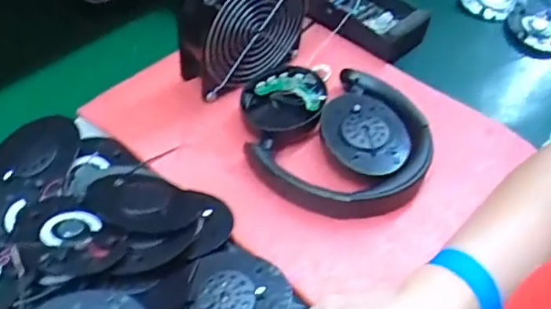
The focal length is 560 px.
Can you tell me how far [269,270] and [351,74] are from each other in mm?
226

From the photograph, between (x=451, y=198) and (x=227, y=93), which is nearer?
(x=451, y=198)

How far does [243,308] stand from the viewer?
1.227 feet

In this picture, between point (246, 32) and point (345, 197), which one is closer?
point (345, 197)

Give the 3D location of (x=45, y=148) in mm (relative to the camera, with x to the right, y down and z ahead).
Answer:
(-185, -5, 448)

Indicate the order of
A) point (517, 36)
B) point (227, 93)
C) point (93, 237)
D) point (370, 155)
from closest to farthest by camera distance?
point (93, 237) < point (370, 155) < point (227, 93) < point (517, 36)

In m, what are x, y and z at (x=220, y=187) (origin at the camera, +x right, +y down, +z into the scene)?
(-0.045, 0.026, 0.450)

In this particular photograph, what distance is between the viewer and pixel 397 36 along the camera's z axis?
0.584 meters

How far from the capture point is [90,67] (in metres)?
0.622

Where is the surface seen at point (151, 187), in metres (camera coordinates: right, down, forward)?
(-0.094, 0.025, 0.420)

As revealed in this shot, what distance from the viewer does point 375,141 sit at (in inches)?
18.30

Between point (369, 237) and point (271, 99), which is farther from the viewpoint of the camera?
point (271, 99)

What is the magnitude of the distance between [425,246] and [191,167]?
0.197 metres

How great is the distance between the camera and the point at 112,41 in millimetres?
607

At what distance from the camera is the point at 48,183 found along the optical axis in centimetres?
42.3

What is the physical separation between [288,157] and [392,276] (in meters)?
0.137

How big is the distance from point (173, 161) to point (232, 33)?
11.9cm

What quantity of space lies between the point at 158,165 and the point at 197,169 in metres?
0.031

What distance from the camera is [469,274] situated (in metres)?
0.375

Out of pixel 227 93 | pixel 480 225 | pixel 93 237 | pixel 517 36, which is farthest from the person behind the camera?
pixel 517 36

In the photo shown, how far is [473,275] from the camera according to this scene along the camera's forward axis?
373 mm

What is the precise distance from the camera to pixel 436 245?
1.429 feet

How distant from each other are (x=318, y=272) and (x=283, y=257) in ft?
0.090
